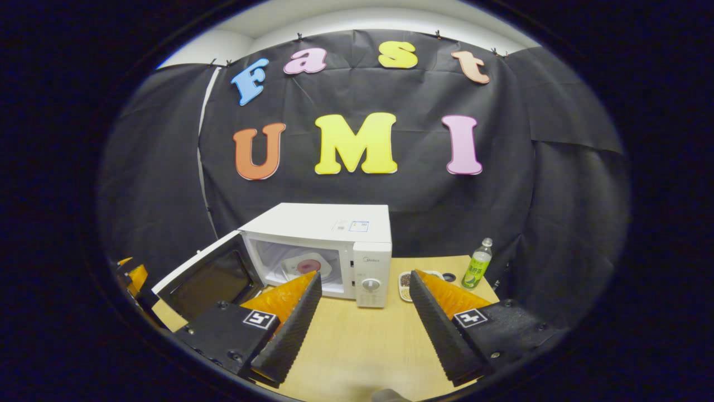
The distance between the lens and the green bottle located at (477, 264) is 42 centimeters.
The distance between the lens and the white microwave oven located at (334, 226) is 47 centimeters.
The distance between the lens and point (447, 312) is 8 centimeters.
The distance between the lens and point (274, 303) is 9 centimeters.
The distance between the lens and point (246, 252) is 44 centimeters.
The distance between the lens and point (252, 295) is 42 centimeters.
